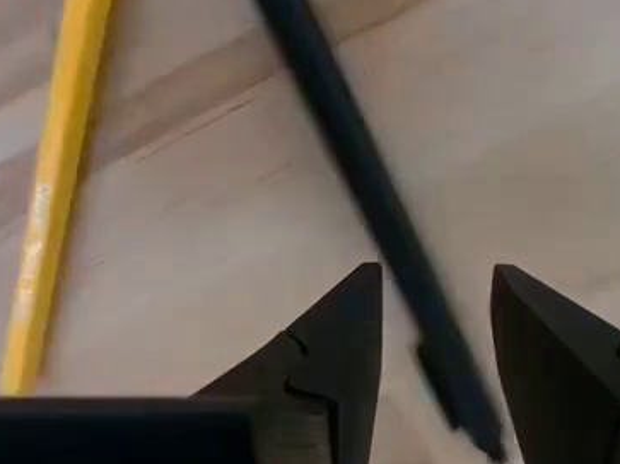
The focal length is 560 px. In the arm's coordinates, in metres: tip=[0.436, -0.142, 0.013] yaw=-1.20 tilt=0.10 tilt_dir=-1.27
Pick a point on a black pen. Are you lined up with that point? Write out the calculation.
Black pen: at (356, 191)
Where the gripper would land: (432, 254)
Error right in the image ≈ -0.017 m
Error up in the image ≈ 0.016 m
Image right, in the arm's axes = (cos(yaw), sin(yaw)) = (cos(-1.20), sin(-1.20)) = (0.362, -0.932)
Image up, in the arm's axes = (-sin(yaw), cos(yaw)) = (0.932, 0.362)
Move = error right × image right + error up × image up = -0.017 × (0.362, -0.932) + 0.016 × (0.932, 0.362) = (0.009, 0.022) m
Goal = tip + move = (0.436, -0.142) + (0.009, 0.022) = (0.445, -0.120) m
Distance to move = √(0.009² + 0.022²) = 0.024 m
Lined up (within 0.02 m)? 0.024 ≥ 0.02, so no
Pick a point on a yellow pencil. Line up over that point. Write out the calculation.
Yellow pencil: at (60, 156)
Where the gripper would land: (432, 254)
Error right in the image ≈ -0.076 m
Error up in the image ≈ 0.026 m
Image right, in the arm's axes = (cos(yaw), sin(yaw)) = (cos(-1.20), sin(-1.20)) = (0.362, -0.932)
Image up, in the arm's axes = (-sin(yaw), cos(yaw)) = (0.932, 0.362)
Move = error right × image right + error up × image up = -0.076 × (0.362, -0.932) + 0.026 × (0.932, 0.362) = (-0.003, 0.080) m
Goal = tip + move = (0.436, -0.142) + (-0.003, 0.080) = (0.433, -0.062) m
Distance to move = √((-0.003)² + 0.080²) = 0.080 m
Lined up before the move (within 0.02 m)? 0.080 ≥ 0.02, so no
